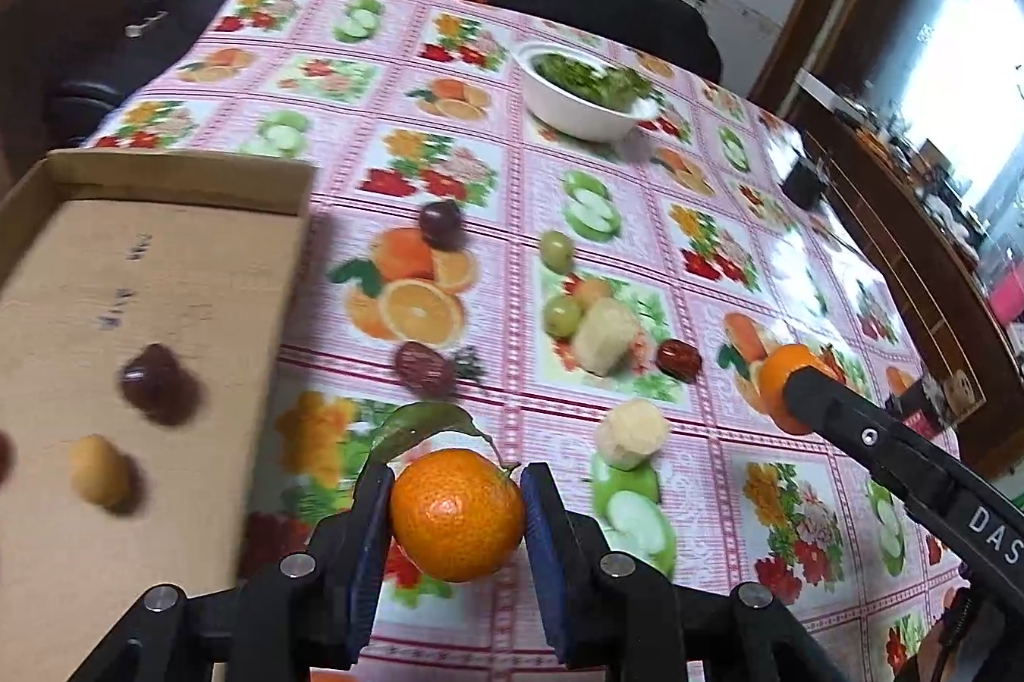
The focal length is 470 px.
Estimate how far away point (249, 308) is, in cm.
21.7
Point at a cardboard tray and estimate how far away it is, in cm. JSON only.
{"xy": [110, 254], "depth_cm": 21.1}
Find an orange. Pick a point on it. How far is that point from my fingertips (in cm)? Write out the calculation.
Where the fingertips would meet: at (455, 478), depth ≈ 13.1 cm
Orange: at (456, 510), depth ≈ 10.1 cm
Ahead = object depth − fingertip depth = 10.1 − 13.1 = -3.0 cm
Right of the fingertips ≈ 0.0 cm
Down from the fingertips ≈ 0.0 cm
Total distance = √(ahead² + right² + down²) = √((-3.0)² + 0.0² + 0.0²) = 3.0 cm
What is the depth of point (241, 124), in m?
0.312
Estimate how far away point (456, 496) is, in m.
0.102
